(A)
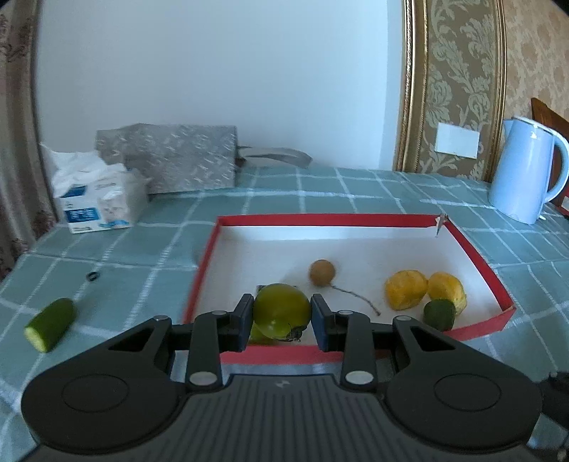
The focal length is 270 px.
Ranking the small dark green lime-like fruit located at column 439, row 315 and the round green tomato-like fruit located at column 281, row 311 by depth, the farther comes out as the small dark green lime-like fruit.
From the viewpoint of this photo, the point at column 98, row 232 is 36.1 cm away.
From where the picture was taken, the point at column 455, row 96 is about 58.2 cm away.
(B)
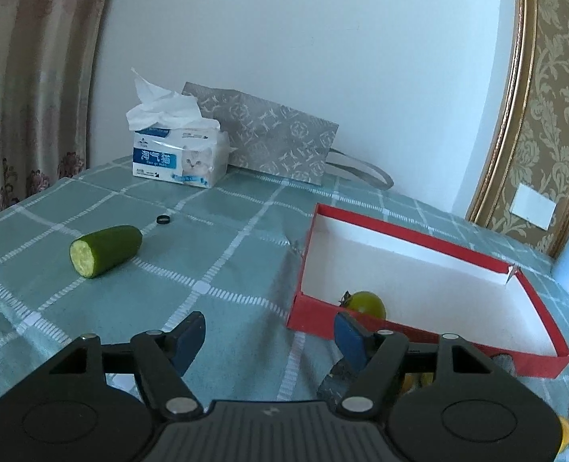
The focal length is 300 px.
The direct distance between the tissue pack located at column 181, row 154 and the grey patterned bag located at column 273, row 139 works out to 18.3 cm.
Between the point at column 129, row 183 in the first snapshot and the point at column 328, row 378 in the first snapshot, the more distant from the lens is the point at column 129, row 183 in the first snapshot.
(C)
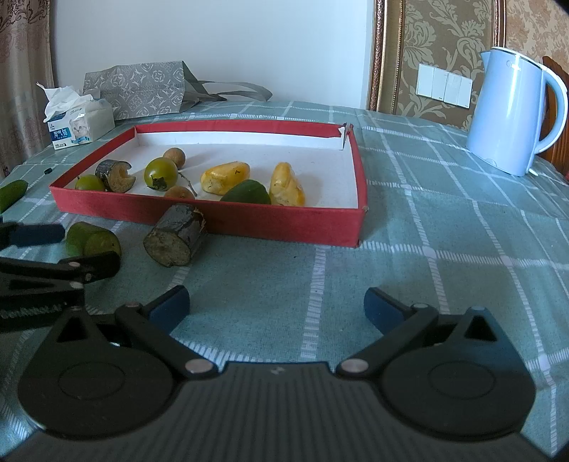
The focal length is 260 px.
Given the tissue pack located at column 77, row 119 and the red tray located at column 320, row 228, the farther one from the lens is the tissue pack.
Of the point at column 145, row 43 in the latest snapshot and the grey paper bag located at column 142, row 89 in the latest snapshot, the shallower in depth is the grey paper bag located at column 142, row 89 in the latest snapshot.
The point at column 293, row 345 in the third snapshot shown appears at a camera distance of 13.2 cm.
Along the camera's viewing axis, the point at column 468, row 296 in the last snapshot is 15.2 cm out.
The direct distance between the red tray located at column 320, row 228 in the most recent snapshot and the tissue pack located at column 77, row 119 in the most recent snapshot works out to 51.5 cm.
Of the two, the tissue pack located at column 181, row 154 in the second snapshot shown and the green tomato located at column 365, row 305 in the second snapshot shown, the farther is the tissue pack.
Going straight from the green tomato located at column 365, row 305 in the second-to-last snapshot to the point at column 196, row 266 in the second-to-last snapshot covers 15.0 cm.
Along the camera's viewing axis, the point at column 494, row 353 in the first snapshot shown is 18.4 cm out.
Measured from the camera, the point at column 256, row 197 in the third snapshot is 20.4 cm away.
